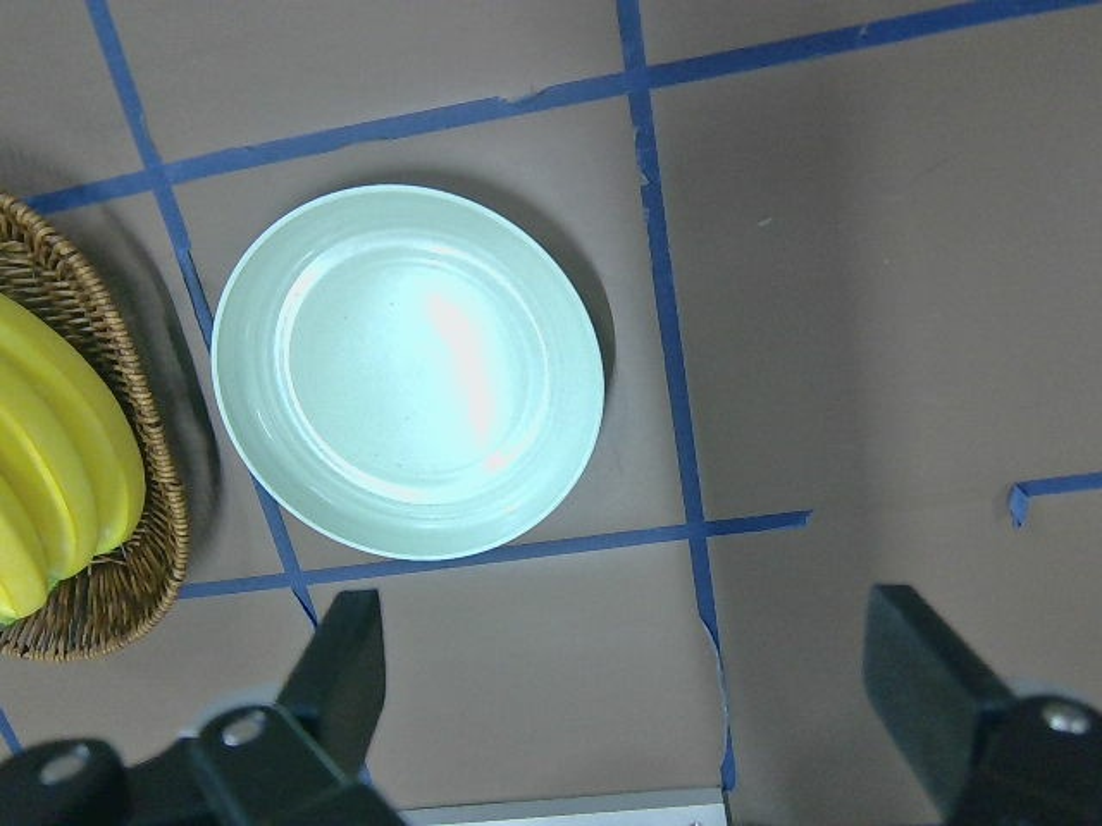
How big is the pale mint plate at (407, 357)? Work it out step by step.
Actual size ≈ 19.6 cm
Edge pixels: (214, 372), (601, 372)
Size in the image = 601 − 214 = 387 px
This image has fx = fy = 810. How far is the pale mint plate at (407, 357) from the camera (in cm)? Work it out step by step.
Distance from the camera = focal length × actual size / size in the image = 810 × 19.6 / 387 = 41.0 cm
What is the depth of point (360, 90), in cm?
37.4
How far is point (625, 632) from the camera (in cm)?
47.7
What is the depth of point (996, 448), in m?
0.42
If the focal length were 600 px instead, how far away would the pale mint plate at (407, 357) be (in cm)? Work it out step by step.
Distance from the camera = focal length × actual size / size in the image = 600 × 19.6 / 387 = 30.4 cm
